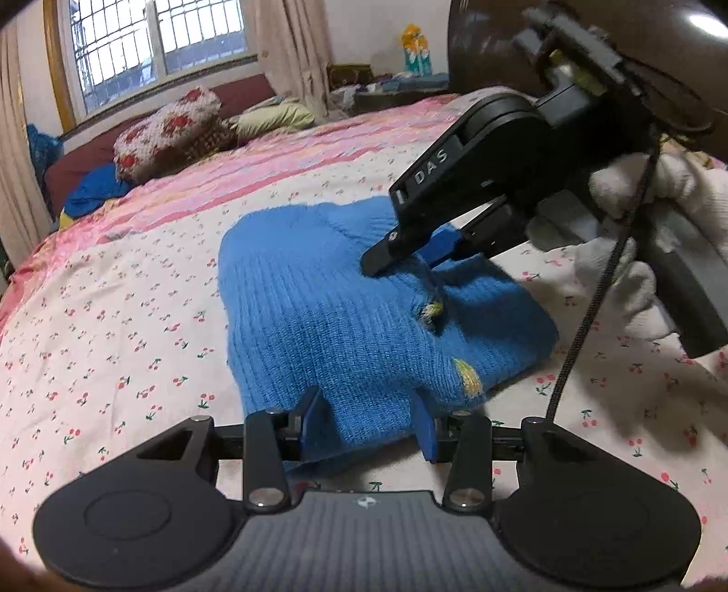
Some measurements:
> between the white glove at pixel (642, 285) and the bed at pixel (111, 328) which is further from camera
the bed
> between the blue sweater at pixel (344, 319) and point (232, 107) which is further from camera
point (232, 107)
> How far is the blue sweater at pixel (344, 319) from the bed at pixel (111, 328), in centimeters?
29.1 centimeters
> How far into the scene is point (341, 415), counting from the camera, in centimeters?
15.6 centimeters
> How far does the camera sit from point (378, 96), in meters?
1.616 meters
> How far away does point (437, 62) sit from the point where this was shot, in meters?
1.612 meters
